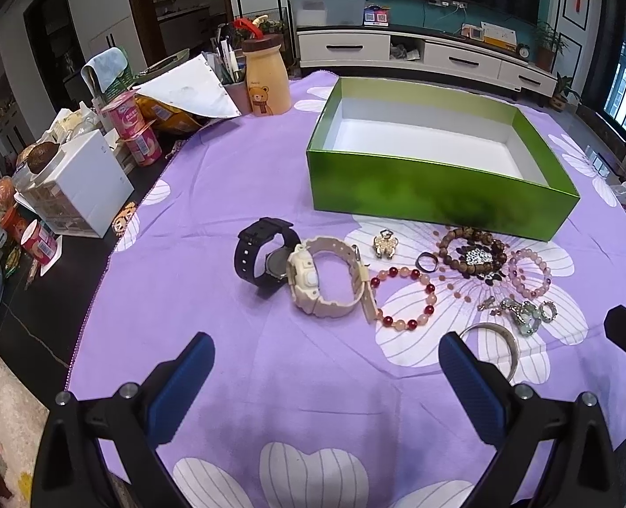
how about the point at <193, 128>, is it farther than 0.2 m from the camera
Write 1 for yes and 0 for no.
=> 1
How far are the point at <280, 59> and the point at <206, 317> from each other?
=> ~0.390 m
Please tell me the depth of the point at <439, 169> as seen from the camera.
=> 0.197 m from the camera.
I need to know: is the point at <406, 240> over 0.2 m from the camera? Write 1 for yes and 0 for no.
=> 1
